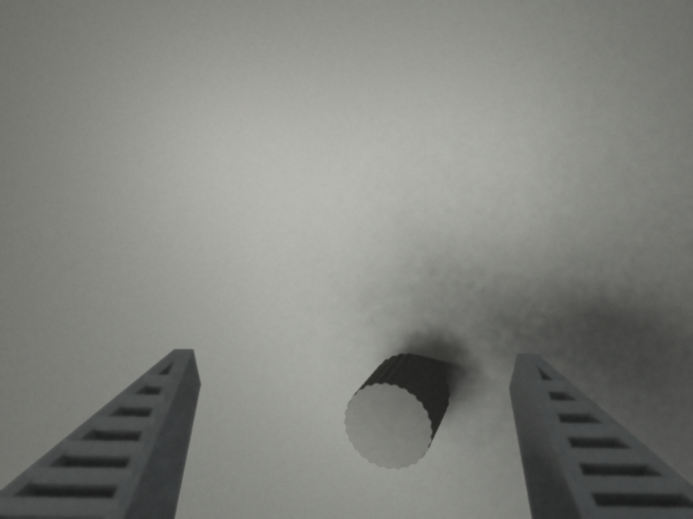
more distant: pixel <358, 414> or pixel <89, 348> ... pixel <89, 348>
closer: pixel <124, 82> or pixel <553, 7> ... pixel <553, 7>
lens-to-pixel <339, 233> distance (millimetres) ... 227
